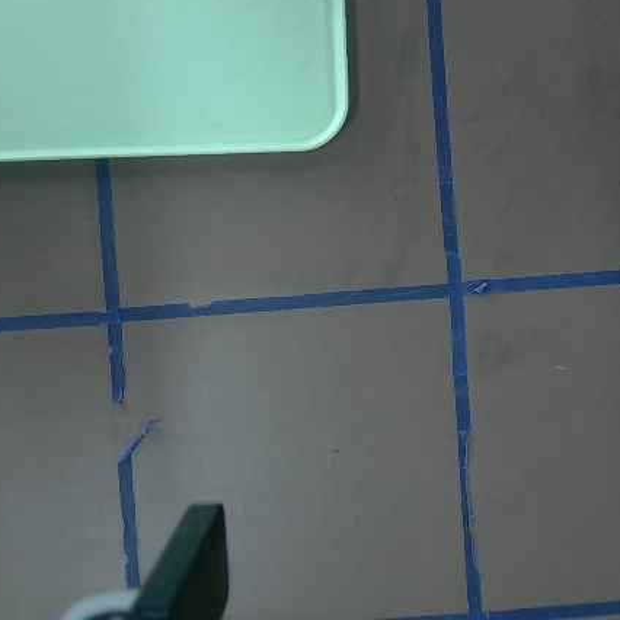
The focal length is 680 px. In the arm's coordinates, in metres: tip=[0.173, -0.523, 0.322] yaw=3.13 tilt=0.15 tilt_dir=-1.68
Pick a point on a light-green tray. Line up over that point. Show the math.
Light-green tray: at (69, 38)
Going straight down, the gripper lands at: (392, 375)
Gap right in the image ≈ -0.224 m
Gap up in the image ≈ 0.242 m
Image right, in the arm's axes = (cos(yaw), sin(yaw)) = (cos(3.13), sin(3.13)) = (-1.000, 0.012)
Image up, in the arm's axes = (-sin(yaw), cos(yaw)) = (-0.012, -1.000)
Move = gap right × image right + gap up × image up = -0.224 × (-1.000, 0.012) + 0.242 × (-0.012, -1.000) = (0.221, -0.245) m
Goal = tip + move = (0.173, -0.523) + (0.221, -0.245) = (0.394, -0.768) m
Length of the move = √(0.221² + (-0.245)²) = 0.330 m
Lined up to begin with (within 0.02 m)? 0.330 ≥ 0.02, so no
